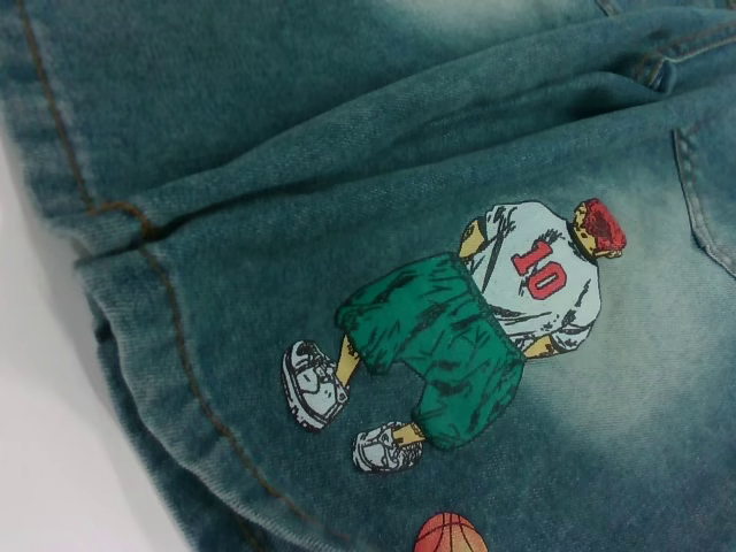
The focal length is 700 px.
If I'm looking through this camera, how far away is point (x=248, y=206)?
Around 18.6 centimeters.
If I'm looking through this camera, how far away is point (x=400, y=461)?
Around 20.8 centimeters.
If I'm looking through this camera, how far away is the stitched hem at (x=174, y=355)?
Around 17.9 centimeters.
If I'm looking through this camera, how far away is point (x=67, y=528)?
Around 16.6 centimeters.
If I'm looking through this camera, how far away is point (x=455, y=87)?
Around 22.8 centimeters.
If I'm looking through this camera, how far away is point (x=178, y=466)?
Around 18.0 centimeters.
